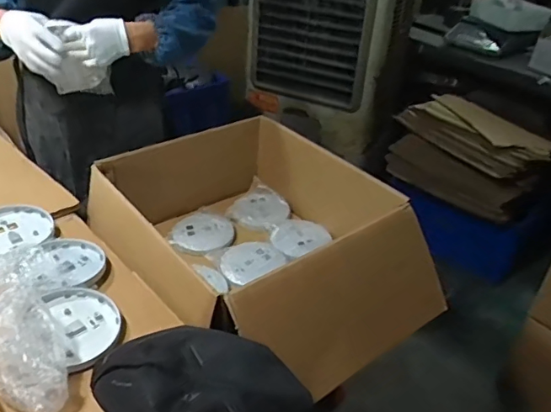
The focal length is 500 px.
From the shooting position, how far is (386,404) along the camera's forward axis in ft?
4.255

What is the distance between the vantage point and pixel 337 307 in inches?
30.18

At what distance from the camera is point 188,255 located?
1.056 m

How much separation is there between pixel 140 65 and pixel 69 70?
0.142 m

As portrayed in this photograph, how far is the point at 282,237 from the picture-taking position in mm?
1094

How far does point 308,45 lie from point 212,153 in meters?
0.910

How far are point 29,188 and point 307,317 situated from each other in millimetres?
634

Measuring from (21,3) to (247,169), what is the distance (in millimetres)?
603

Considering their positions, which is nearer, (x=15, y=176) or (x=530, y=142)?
(x=15, y=176)

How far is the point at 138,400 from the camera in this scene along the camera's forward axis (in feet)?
1.913

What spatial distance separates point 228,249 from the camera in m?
1.057

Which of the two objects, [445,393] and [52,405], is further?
[445,393]

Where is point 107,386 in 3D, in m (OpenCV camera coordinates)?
(-0.204, 0.220, 0.608)

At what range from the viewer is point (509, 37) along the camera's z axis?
176.3 cm

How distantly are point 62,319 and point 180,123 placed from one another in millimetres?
1368

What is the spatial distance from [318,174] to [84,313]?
582 mm

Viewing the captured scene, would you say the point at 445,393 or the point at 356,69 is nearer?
the point at 445,393

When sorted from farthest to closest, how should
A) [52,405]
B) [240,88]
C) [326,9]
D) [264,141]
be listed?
[240,88]
[326,9]
[264,141]
[52,405]

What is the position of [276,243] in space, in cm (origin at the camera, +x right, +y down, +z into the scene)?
(0.3, 8.1, 108.2)

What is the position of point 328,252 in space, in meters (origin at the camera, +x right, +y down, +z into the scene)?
(0.081, 0.072, 0.769)

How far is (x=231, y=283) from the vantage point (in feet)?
3.279

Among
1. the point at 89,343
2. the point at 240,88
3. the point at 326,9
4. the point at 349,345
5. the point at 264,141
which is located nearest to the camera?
the point at 89,343

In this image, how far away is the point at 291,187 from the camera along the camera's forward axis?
4.030ft
